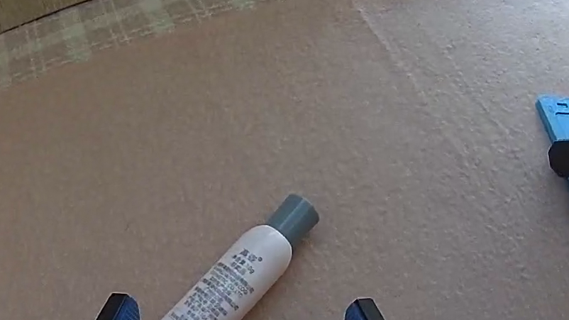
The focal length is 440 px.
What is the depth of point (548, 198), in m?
0.18
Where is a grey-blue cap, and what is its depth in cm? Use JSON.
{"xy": [296, 214], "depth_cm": 16.0}
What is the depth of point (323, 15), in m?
0.23
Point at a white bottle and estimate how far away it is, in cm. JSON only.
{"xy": [245, 272], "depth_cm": 14.6}
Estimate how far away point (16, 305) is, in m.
0.16
